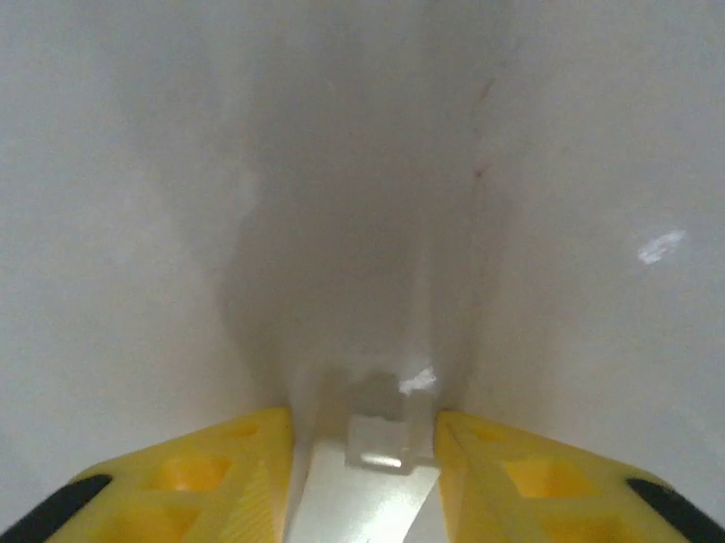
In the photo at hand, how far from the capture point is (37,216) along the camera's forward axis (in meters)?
0.075

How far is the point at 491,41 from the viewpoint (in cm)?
6.0

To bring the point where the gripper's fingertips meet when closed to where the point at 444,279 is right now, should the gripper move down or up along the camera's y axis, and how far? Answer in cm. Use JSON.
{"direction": "up", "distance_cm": 3.2}

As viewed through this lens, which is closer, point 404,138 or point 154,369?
point 404,138

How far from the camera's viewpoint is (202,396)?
89 millimetres

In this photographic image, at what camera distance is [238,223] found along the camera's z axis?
0.073 meters

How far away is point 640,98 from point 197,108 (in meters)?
0.063

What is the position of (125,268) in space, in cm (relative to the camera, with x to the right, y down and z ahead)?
(-4.1, -0.1, 7.8)

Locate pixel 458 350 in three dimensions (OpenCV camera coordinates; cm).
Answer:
(1.8, 1.4, 8.1)

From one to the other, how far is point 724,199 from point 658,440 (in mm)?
49

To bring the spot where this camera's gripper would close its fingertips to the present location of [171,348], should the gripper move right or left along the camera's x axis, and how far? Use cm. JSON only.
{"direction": "left", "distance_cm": 3.7}

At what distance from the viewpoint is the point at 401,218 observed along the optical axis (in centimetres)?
7.1

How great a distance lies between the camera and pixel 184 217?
0.073m

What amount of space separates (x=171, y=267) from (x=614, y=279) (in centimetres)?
7.5

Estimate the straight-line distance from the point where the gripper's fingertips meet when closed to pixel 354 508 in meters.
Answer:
0.019

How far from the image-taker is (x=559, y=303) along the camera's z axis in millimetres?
76

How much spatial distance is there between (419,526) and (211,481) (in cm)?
5.5

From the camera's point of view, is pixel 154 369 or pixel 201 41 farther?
pixel 154 369

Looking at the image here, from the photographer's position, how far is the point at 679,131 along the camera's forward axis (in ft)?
0.207

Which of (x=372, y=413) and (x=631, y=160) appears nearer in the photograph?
(x=631, y=160)

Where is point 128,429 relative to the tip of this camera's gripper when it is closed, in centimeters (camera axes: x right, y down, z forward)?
(-5.1, 0.0, 0.1)

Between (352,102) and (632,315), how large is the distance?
59 millimetres

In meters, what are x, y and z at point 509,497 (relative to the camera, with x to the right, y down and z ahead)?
(0.020, 0.030, 0.060)

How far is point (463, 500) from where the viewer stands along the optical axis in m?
0.075

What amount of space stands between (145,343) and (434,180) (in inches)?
2.42
